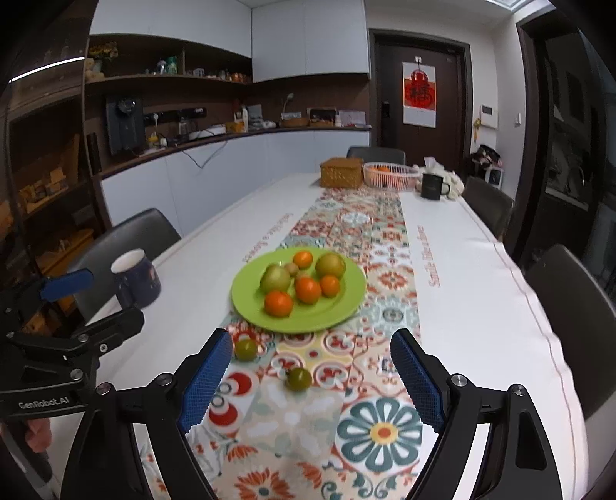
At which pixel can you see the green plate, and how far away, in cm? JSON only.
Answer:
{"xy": [349, 304], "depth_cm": 33.6}

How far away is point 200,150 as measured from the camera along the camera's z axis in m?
1.141

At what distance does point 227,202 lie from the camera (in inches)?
58.57

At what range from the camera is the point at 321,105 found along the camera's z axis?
72.41 inches

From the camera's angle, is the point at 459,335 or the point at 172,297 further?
the point at 172,297

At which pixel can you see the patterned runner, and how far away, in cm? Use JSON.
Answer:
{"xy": [381, 277], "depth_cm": 41.5}

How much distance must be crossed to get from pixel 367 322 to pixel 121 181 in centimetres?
106.5

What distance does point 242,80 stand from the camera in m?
1.607

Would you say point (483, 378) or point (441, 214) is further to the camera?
point (441, 214)

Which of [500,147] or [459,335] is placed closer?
[459,335]

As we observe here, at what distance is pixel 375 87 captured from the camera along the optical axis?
64.01 inches

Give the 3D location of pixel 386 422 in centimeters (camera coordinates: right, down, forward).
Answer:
(7.9, 16.6, 20.0)

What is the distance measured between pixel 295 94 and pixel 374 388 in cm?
237.0

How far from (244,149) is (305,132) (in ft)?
1.847

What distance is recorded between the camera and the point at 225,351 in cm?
10.5

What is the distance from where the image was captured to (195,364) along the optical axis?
8.0cm

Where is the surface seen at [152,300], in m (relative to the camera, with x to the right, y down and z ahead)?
(-0.295, 0.066, 0.366)

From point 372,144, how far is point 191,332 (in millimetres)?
2036

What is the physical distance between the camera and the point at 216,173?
52.41 inches
